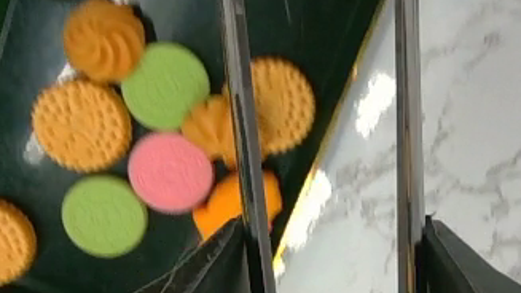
Working up from the photo's lower edge, would the pink cookie seen at [169, 169] be met later than the round orange cookie seen at [105, 34]?
No.
From the camera's view, which side of the gripper is the round orange cookie seen at [105, 34] not on, right or left?
Right.
Quick one, camera's view: which side of the round orange cookie seen at [105, 34] is closer to the gripper, right or left?
Right.
Cropping away the half of the image without the pink cookie seen at [169, 169], which half would be kept, left or right?
Left.
